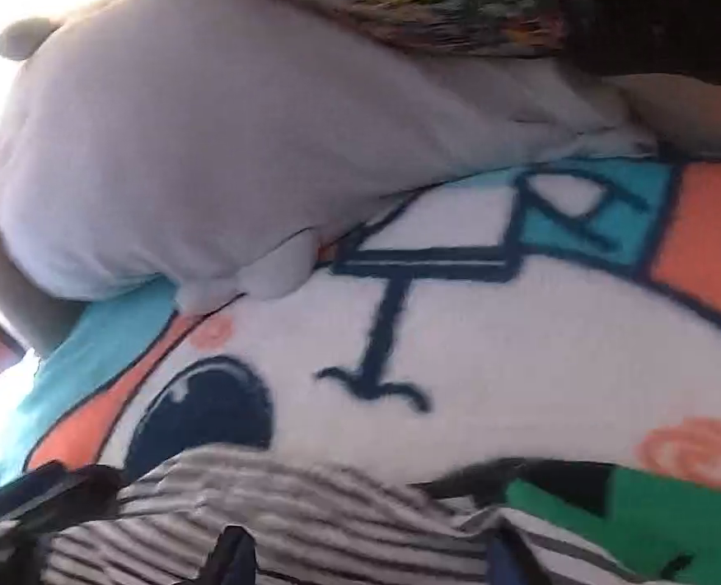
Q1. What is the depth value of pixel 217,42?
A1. 20.1 cm

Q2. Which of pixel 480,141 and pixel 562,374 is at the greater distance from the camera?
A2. pixel 480,141

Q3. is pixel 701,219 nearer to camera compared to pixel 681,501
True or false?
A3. false

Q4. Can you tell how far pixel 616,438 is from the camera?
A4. 11.5 cm

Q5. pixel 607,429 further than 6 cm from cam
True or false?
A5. true

